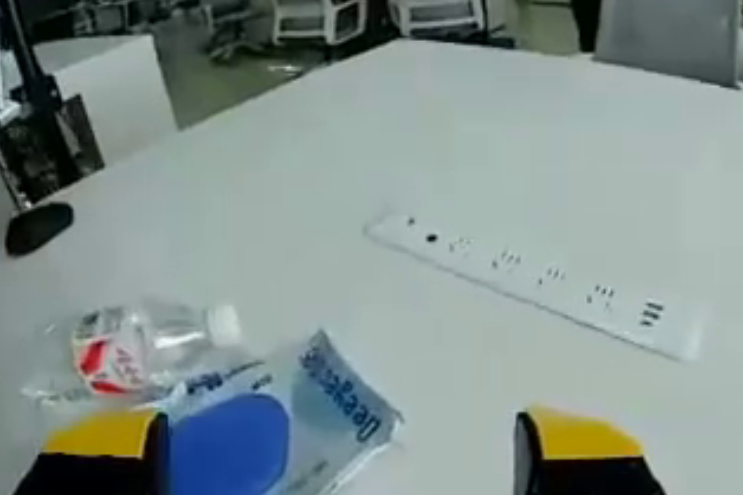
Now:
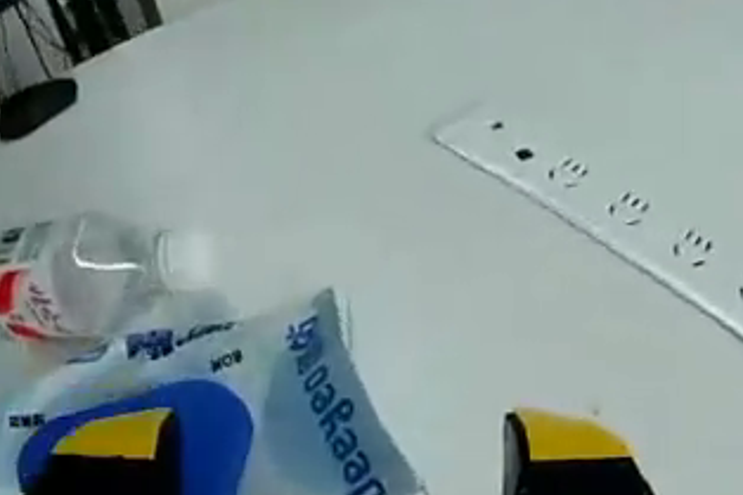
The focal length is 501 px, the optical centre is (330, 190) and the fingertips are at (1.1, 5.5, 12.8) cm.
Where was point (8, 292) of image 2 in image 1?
[96, 357]
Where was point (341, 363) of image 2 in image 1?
[340, 364]
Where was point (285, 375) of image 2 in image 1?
[302, 384]
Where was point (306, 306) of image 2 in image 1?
[307, 343]
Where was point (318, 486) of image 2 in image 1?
[338, 433]
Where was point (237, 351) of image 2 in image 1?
[268, 375]
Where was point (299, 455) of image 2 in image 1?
[322, 422]
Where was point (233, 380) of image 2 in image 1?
[270, 392]
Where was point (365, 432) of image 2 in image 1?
[363, 395]
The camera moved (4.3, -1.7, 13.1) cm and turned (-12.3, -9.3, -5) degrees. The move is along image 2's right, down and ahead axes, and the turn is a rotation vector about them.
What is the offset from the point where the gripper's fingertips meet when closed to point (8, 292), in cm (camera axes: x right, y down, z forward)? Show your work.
In image 1: (96, 357)
Lens distortion: too large to triangulate
Estimated depth ≈ 20.1 cm
Right of the camera ≈ -15.5 cm
Down from the camera ≈ 4.9 cm
From the fingertips = (right, down, depth) − fingertips = (-15.5, 4.9, 20.1) − (1.1, 5.5, 12.8) = (-16.6, -0.6, 7.3) cm
Would closing now pinch that exact spot? no
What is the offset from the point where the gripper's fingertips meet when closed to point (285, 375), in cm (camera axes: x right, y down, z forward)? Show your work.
In image 1: (302, 384)
Lens distortion: small
With the camera's turn undone = (302, 384) rotated by (12.3, 9.3, 5) degrees = (372, 269)
Shift in y = 269 − 375 = -106 px
Pixels from centre = 269 − 190 = 79 px
Depth = (focal length × move down − pixels from centre × move ahead) ÷ shift = (501 × (-1.7) − 79 × 13.1) ÷ (-106) = (-851.7 − 1034.9) ÷ (-106) = -1886.6 ÷ (-106) = 17.8 cm
Right of the camera ≈ -1.7 cm
Down from the camera ≈ 6.9 cm
From the fingertips = (right, down, depth) − fingertips = (-1.7, 6.9, 17.8) − (1.1, 5.5, 12.8) = (-2.8, 1.4, 5.0) cm
Would closing now pinch that exact spot? no
